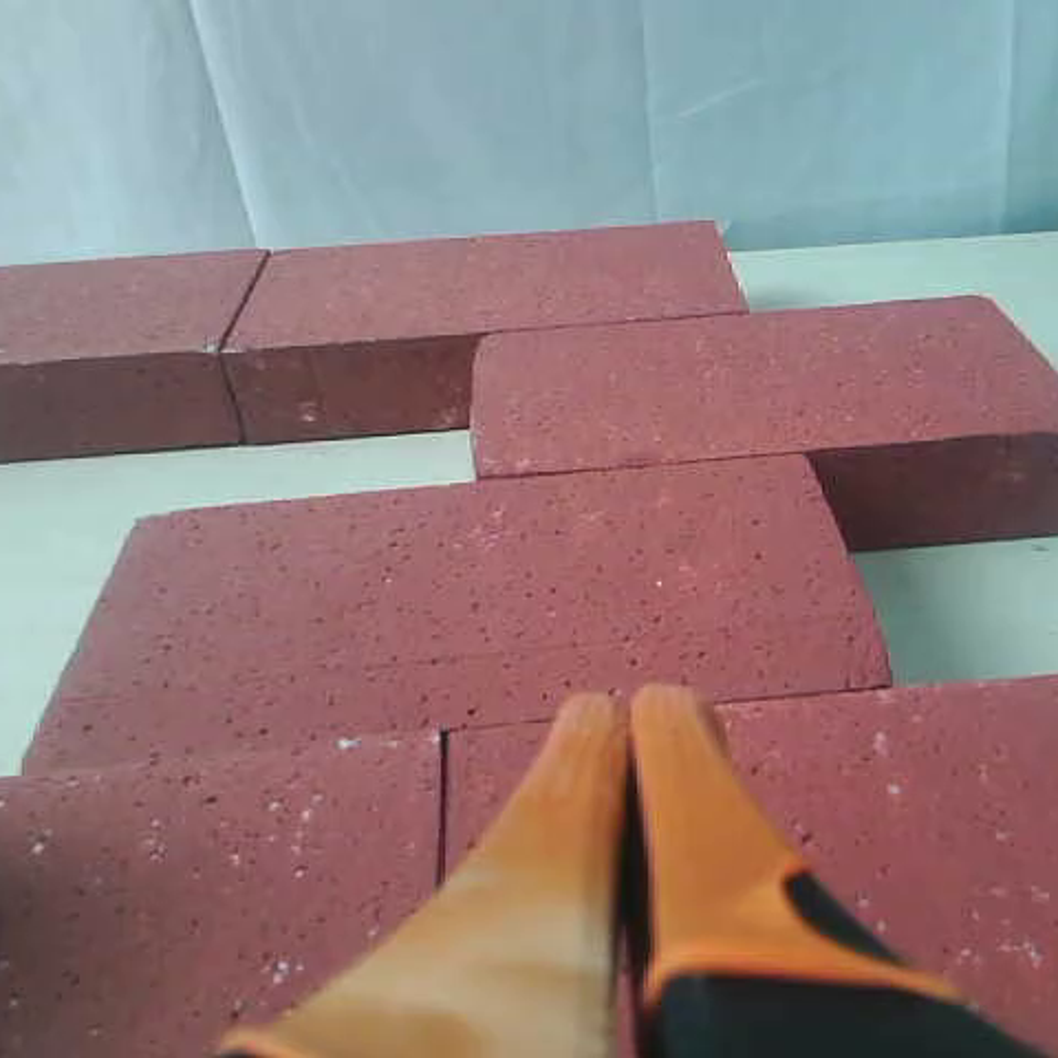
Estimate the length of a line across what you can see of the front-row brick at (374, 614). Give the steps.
Physical size ≈ 23.6 cm
Endpoints: (79, 644), (853, 566)
Size in the image = √((853 - 79)² + (644 - 566)²) = 778 px
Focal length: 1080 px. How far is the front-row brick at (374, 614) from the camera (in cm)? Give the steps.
Depth = focal length × physical size / size in the image = 1080 × 23.6 / 778 = 32.8 cm
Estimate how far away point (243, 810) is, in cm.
27.2
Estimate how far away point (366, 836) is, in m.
0.263
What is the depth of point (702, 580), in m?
0.339
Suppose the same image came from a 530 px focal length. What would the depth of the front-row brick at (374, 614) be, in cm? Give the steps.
Depth = focal length × physical size / size in the image = 530 × 23.6 / 778 = 16.1 cm
